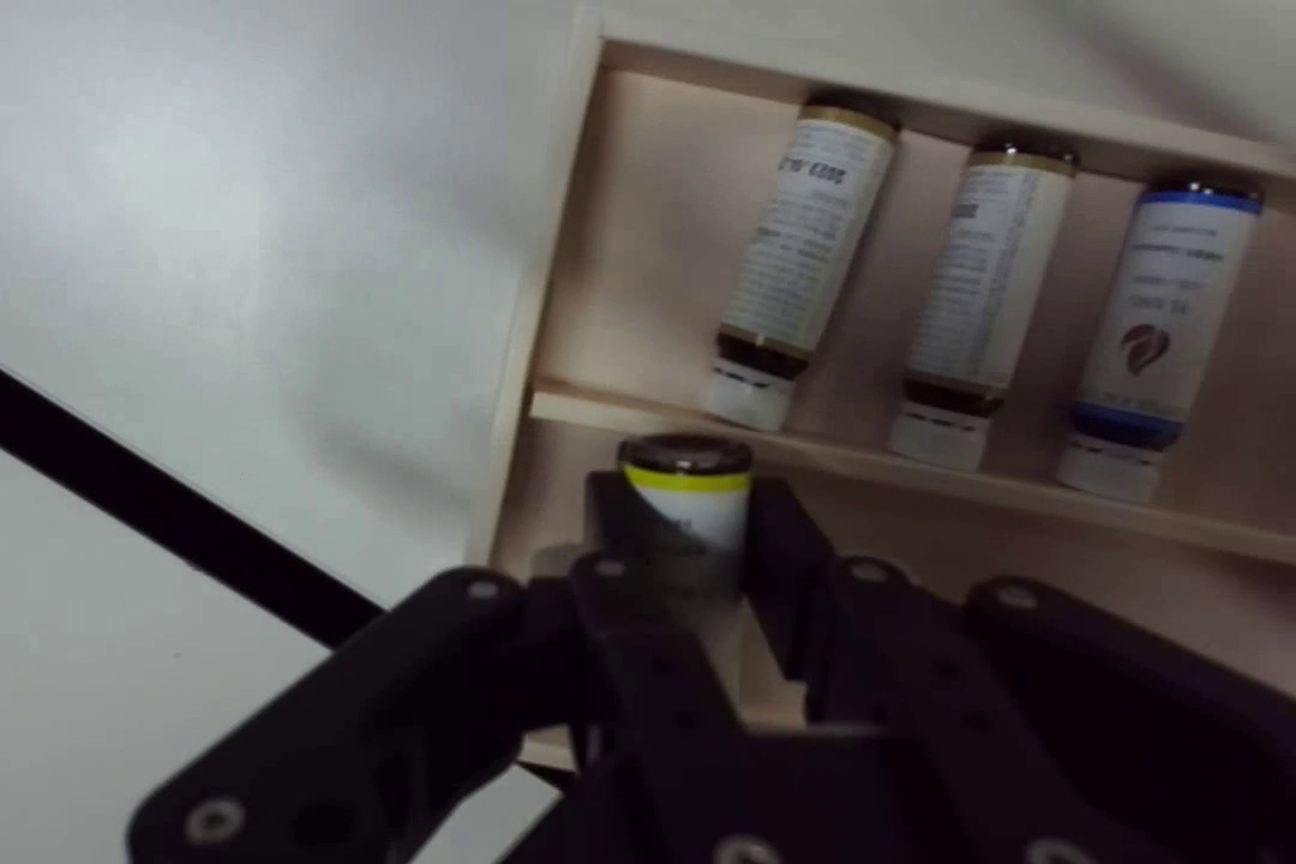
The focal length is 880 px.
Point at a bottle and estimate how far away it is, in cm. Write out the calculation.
Position in the image: (1015, 184)
Edges: (930, 462), (1030, 140)
Size in the image = √((1030 - 930)² + (462 - 140)²) = 337 px
Physical size ≈ 7.8 cm
Distance = focal length × physical size / size in the image = 880 × 7.8 / 337 = 20.4 cm
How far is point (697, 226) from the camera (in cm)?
22.1
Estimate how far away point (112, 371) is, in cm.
23.3
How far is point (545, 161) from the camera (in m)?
0.223
